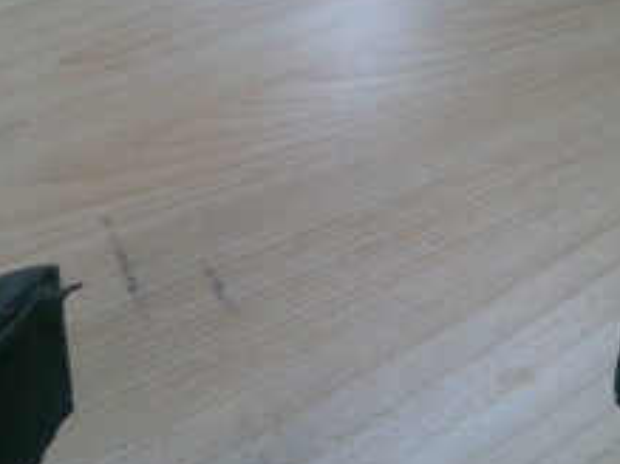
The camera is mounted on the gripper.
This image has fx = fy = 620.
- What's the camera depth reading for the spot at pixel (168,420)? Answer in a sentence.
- I'd estimate 0.144 m.
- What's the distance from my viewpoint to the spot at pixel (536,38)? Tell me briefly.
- Roughly 0.233 m from the viewpoint.
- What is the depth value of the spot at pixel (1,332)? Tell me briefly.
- About 0.074 m from the camera.
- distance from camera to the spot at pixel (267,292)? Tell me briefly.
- Depth: 0.166 m.
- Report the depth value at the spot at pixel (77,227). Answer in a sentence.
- I'd say 0.178 m.
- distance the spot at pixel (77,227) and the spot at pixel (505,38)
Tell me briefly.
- roughly 0.166 m
